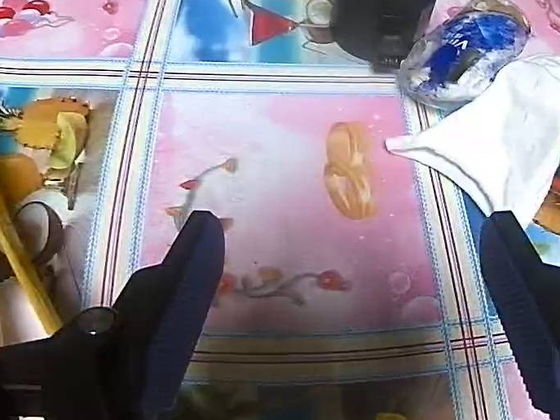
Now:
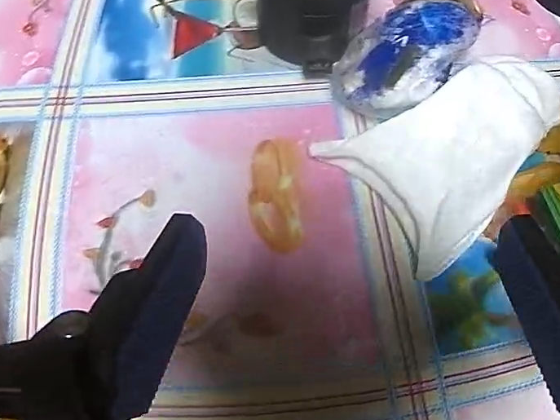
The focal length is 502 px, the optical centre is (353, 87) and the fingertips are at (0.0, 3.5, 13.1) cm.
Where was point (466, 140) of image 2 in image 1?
[522, 130]
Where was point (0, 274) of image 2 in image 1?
[78, 227]
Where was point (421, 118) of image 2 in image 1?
[480, 110]
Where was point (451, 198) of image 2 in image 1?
[510, 179]
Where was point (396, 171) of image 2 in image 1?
[459, 154]
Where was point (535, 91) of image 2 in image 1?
out of view
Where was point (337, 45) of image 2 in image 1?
[404, 45]
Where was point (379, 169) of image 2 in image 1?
[443, 151]
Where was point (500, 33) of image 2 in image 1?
[540, 48]
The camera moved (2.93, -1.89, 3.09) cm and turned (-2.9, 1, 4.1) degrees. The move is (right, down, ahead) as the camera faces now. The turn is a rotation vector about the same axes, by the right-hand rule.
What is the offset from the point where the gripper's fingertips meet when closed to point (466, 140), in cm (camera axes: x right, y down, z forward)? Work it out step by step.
In image 1: (522, 130)
Lens distortion: small
Corrected for the turn = (522, 130) rotated by (2.9, -1, -4.1) degrees = (514, 93)
Parallax in x = 514 - 466 = 48 px
Pixels from centre = 514 - 353 = 161 px
Depth = (focal length × move right - pixels from centre × move ahead) / parallax = (502 × 2.93 - 161 × 3.09) / 48 = (1470.86 - 497.49) / 48 = 973.37 / 48 = 20.3 cm
Right of the camera = (x - centre x) × depth / focal length = (466 - 353) × 20.3 / 502 = 4.6 cm
Down from the camera = (y - centre y) × depth / focal length = (140 - 87) × 20.3 / 502 = 2.1 cm
Offset = (right, down, depth) - fingertips = (4.6, 2.1, 20.3) - (0.0, 3.5, 13.1) = (4.6, -1.4, 7.2) cm
Between the fingers? no
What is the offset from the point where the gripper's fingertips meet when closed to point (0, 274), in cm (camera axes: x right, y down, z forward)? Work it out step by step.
In image 1: (78, 227)
Lens distortion: too large to triangulate
Depth by eye ≈ 16.7 cm
Right of the camera ≈ -15.3 cm
Down from the camera ≈ 8.1 cm
Offset = (right, down, depth) - fingertips = (-15.3, 8.1, 16.7) - (0.0, 3.5, 13.1) = (-15.3, 4.6, 3.6) cm
Between the fingers? no
